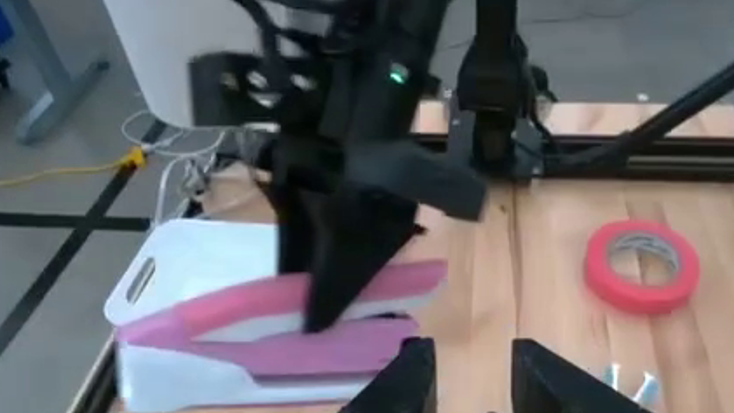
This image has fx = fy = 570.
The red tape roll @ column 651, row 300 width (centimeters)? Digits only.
11.8
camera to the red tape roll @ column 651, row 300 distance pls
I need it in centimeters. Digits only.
57.1
